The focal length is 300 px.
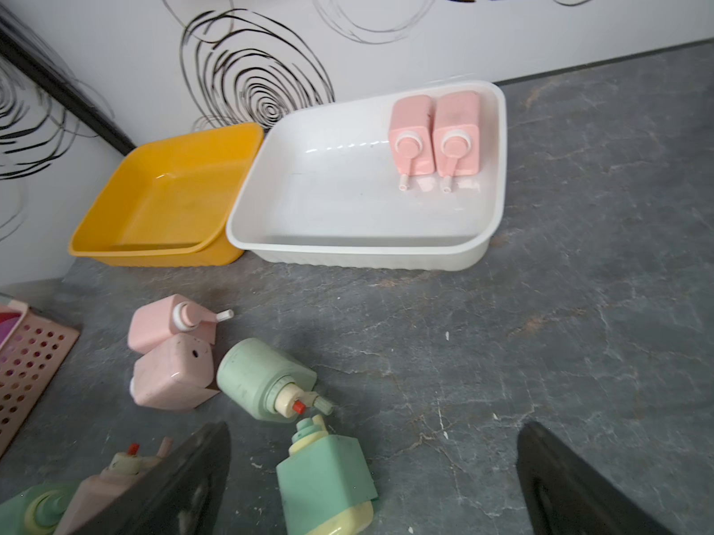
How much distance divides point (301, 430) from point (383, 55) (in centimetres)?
53.8

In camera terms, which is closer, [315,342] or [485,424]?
[485,424]

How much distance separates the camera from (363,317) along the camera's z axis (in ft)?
1.200

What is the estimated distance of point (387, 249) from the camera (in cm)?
30.9

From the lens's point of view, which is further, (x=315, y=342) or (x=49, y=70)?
(x=49, y=70)

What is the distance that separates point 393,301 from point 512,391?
5.94 inches

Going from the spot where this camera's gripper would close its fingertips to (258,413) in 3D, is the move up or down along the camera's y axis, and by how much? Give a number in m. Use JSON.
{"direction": "down", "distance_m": 0.074}

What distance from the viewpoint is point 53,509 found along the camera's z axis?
0.322 meters

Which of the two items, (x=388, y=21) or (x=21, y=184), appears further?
(x=21, y=184)

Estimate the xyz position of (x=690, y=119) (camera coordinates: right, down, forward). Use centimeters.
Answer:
(39.0, -16.1, 32.9)

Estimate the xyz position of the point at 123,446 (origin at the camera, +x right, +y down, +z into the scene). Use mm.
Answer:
(-302, 217, 404)

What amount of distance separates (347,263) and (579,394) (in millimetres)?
268

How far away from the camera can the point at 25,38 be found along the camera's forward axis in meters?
0.627

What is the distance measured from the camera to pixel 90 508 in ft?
0.923

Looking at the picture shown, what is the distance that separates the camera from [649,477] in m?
0.218

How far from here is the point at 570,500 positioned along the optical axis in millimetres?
69

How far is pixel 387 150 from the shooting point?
47.3 centimetres

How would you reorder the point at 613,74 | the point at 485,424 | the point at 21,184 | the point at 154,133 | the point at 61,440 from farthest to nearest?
1. the point at 154,133
2. the point at 21,184
3. the point at 61,440
4. the point at 613,74
5. the point at 485,424

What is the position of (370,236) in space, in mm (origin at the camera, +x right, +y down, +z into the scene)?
(20, -39, 413)

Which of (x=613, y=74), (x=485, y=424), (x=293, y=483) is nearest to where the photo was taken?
(x=293, y=483)

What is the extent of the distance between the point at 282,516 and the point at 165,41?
0.739 meters

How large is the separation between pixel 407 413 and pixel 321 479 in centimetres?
10.7

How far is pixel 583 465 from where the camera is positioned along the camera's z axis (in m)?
0.071

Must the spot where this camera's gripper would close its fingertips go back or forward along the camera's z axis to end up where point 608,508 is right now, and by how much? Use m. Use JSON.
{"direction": "back", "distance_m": 0.036}

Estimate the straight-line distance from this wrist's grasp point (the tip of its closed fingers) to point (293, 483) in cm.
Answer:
18.3

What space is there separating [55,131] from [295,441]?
0.854m

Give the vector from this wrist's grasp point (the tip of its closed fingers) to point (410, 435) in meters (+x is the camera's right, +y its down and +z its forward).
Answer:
(0.048, 0.103, 0.195)
